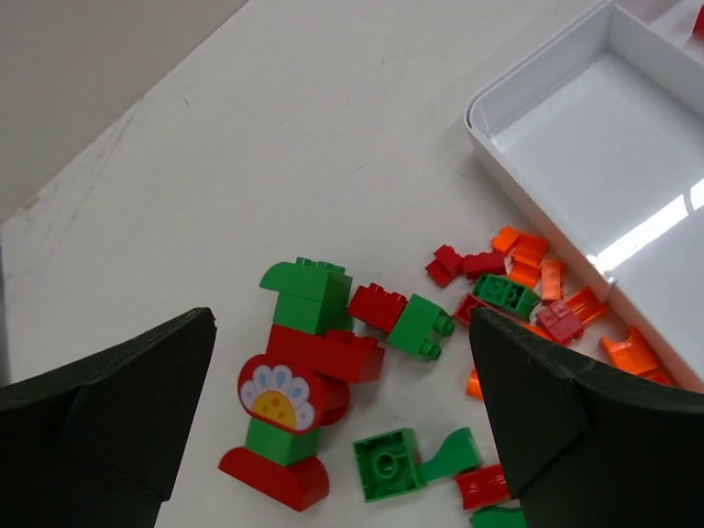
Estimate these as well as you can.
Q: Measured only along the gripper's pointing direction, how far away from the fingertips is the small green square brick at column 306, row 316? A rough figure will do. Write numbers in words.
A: Five centimetres
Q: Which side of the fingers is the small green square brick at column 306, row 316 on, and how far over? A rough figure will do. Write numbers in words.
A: Two centimetres to the left
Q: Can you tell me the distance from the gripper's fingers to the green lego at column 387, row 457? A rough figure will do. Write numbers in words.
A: Thirteen centimetres
